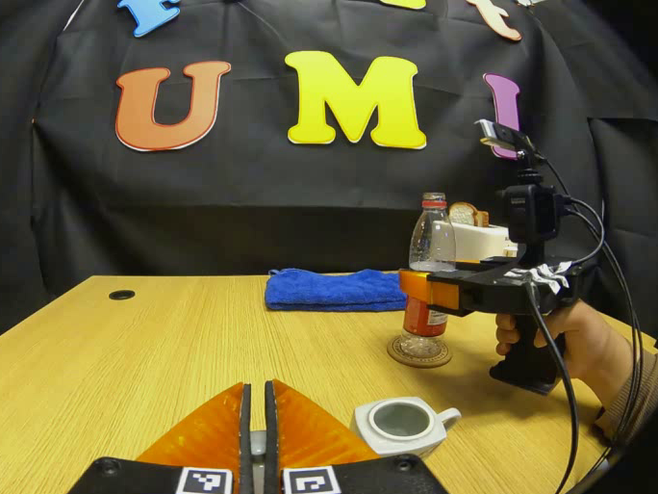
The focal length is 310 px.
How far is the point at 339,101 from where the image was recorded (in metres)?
0.644

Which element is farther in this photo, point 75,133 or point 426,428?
point 75,133

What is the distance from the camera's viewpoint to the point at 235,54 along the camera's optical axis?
60.3cm

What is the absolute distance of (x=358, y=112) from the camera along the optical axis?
0.652 meters

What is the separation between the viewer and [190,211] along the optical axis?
0.623m

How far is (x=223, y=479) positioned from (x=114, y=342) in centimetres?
36.3

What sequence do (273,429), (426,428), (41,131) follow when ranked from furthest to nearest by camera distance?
1. (41,131)
2. (426,428)
3. (273,429)

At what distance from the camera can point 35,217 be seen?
49.8 centimetres

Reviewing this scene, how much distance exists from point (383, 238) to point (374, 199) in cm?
10.3

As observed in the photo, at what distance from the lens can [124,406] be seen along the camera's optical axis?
199 millimetres

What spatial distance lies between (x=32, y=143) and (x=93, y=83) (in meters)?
0.246

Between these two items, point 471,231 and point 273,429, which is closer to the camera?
point 273,429

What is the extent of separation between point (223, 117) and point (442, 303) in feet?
2.036

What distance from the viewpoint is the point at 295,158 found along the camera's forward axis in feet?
2.136

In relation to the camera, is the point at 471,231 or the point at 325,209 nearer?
the point at 471,231

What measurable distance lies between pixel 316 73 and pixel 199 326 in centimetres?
66.2

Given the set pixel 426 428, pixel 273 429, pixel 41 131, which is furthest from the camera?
pixel 41 131

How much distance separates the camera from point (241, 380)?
285 millimetres

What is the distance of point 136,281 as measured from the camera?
57.1 cm

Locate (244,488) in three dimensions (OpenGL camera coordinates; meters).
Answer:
(-0.018, -0.076, -0.058)

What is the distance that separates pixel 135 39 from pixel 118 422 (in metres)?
0.984

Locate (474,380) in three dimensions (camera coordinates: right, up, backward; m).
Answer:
(0.182, -0.171, -0.303)

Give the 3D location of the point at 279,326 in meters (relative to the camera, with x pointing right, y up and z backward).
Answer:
(-0.070, -0.133, -0.432)
